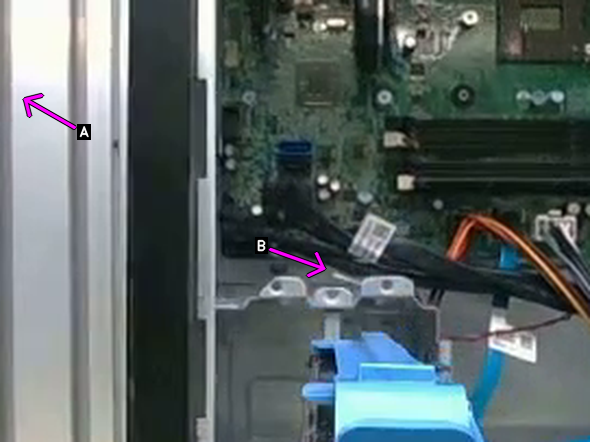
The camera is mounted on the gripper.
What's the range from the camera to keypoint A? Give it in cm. 46.1 centimetres
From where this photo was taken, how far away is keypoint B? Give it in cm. 42.2 centimetres
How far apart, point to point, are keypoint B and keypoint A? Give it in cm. 18.2 centimetres
